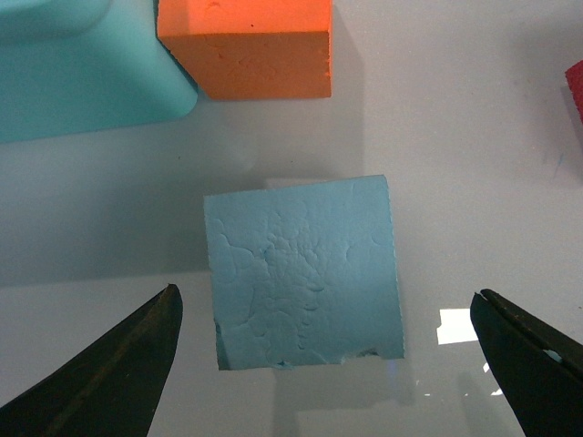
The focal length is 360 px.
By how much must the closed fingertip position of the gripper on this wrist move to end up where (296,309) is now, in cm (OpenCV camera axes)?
(-0.7, 0.6, 1.4)

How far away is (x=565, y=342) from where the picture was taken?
0.08 m

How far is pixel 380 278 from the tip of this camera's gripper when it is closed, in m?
0.02

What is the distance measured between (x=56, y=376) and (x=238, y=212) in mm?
67

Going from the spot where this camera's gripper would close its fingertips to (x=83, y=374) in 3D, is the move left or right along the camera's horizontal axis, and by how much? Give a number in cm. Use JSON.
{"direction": "left", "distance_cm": 4.7}

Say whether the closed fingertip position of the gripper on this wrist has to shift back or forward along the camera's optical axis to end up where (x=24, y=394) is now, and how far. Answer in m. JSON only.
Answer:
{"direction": "back", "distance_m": 0.039}

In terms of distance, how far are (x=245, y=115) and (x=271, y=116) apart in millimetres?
14

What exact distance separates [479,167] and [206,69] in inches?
5.27

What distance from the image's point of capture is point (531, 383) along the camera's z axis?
8.0 centimetres

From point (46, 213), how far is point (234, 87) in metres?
0.12

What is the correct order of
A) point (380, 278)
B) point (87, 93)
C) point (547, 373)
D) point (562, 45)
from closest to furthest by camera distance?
1. point (547, 373)
2. point (380, 278)
3. point (87, 93)
4. point (562, 45)

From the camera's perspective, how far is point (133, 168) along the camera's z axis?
0.19 metres

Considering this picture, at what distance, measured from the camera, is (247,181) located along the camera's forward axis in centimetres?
18.4

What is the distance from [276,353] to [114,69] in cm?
10.9

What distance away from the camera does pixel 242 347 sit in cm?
11.6

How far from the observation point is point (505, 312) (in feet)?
0.29

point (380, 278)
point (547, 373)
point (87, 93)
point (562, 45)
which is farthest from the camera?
point (562, 45)

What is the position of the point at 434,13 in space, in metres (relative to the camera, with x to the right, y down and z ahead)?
(0.072, -0.107, 0.182)

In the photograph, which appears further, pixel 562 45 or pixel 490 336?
pixel 562 45

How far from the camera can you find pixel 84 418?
2.42 inches

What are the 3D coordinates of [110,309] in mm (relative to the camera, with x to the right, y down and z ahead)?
(-93, 44, 186)

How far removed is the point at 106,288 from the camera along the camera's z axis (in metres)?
0.19

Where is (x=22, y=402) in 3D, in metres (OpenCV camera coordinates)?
(-0.045, 0.030, 0.060)

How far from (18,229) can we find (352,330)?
18.7 cm

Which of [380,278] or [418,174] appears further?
[418,174]

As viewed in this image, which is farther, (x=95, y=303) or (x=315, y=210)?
(x=95, y=303)

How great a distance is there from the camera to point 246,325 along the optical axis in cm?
11.7
